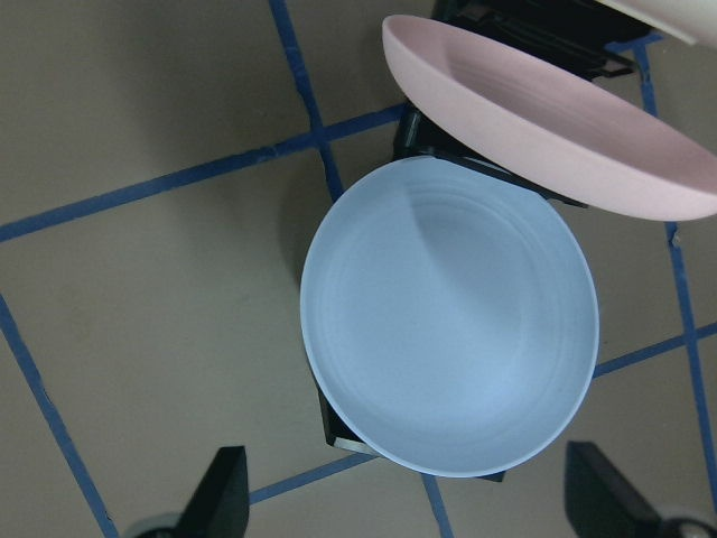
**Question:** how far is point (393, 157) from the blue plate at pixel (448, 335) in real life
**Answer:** 12.8 cm

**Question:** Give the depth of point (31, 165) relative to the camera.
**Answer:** 32.0 cm

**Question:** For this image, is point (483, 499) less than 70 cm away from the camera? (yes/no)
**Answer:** yes

